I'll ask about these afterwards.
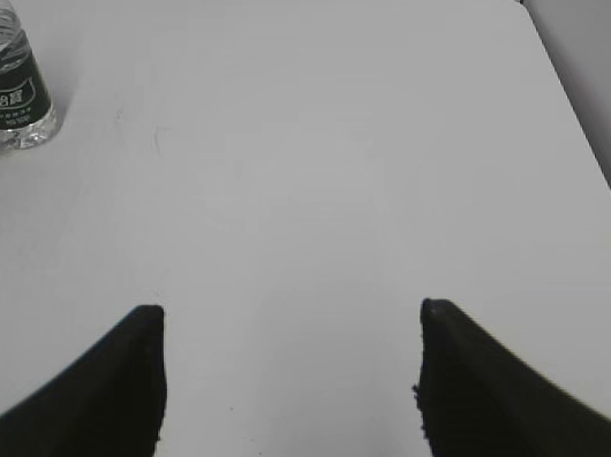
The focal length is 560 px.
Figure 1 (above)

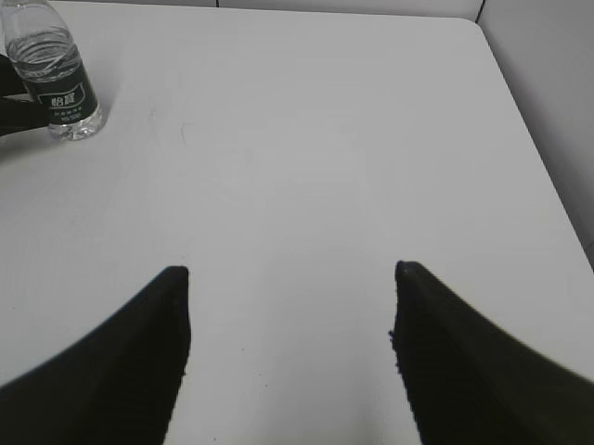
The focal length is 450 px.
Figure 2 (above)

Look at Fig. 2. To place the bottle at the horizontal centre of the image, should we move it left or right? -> right
